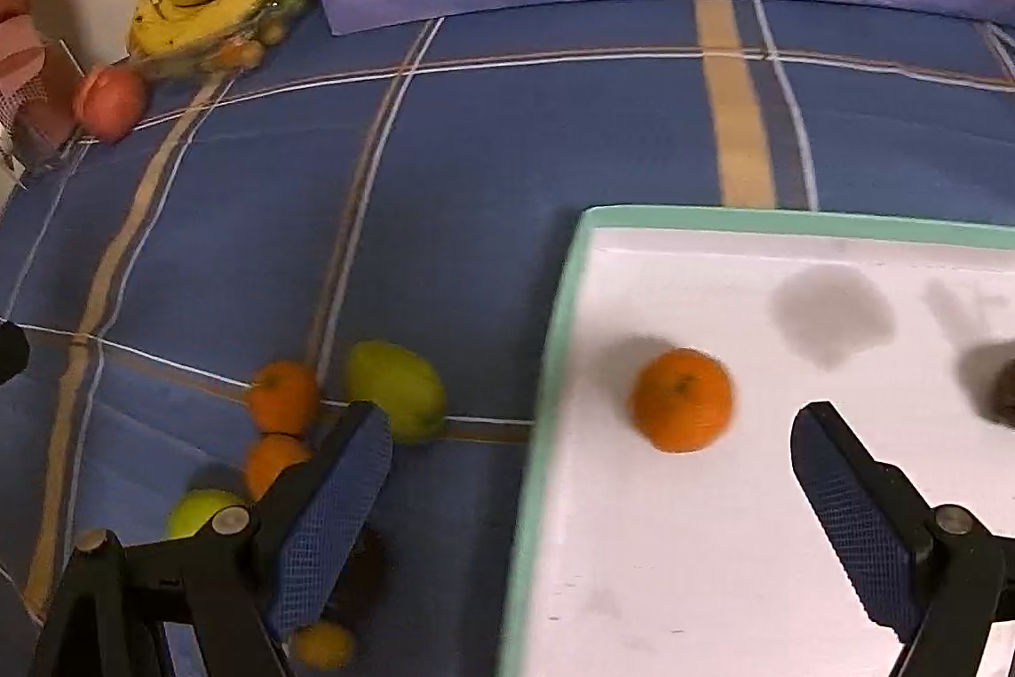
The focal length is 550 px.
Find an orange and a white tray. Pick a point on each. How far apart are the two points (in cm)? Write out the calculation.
Orange: at (680, 403), depth ≈ 17.8 cm
White tray: at (690, 644), depth ≈ 15.8 cm
Difference in the image plane ≈ 9.0 cm
Depth difference = 17.8 - 15.8 = 2.0 cm
Total distance = √(difference in the image plane² + depth difference²) = √(9.0² + 2.0²) = 9.2 cm
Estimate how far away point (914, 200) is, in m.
0.238
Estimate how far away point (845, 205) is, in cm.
24.0
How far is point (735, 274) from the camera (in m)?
0.233
